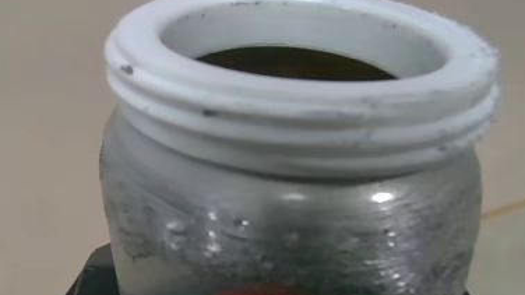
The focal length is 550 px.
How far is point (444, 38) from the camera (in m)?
0.06
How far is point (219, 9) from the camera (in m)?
0.07
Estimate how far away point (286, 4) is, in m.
0.07
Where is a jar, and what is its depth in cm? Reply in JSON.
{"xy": [288, 158], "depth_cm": 5.2}
